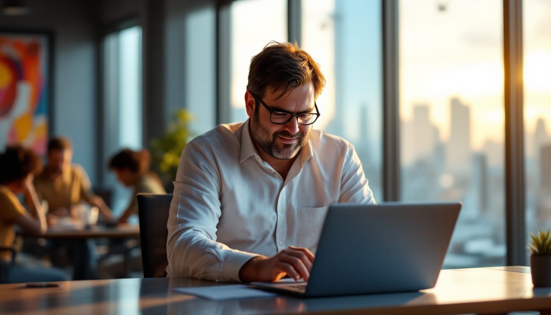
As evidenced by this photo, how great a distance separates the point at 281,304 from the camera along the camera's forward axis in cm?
133

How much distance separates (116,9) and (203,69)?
1780 mm

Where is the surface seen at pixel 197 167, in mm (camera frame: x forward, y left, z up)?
(2080, 235, -29)

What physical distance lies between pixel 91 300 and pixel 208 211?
63 cm

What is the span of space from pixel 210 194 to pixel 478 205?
264 cm

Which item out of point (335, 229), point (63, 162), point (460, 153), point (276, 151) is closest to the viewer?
point (335, 229)

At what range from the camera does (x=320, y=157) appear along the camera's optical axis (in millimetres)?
2264

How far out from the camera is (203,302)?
1.37 meters

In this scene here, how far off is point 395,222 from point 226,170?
81 cm

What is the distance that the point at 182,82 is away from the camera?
7441 mm

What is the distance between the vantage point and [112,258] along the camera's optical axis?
522cm

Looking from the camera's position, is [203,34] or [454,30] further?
[203,34]

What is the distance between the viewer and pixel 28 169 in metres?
4.41

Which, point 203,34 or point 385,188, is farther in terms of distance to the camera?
point 203,34

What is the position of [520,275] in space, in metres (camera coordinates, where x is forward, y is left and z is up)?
(1.86, -0.66, -0.32)

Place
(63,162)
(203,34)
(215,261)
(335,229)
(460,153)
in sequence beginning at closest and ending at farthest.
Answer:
(335,229) → (215,261) → (460,153) → (63,162) → (203,34)

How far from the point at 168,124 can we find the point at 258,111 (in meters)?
5.47

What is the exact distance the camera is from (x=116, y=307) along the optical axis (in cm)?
134

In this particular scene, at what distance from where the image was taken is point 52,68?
857 centimetres

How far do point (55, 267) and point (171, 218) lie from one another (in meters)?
3.87

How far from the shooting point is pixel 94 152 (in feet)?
29.4

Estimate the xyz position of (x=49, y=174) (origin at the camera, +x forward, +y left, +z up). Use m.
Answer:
(5.84, 1.91, -0.14)

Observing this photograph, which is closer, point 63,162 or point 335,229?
point 335,229
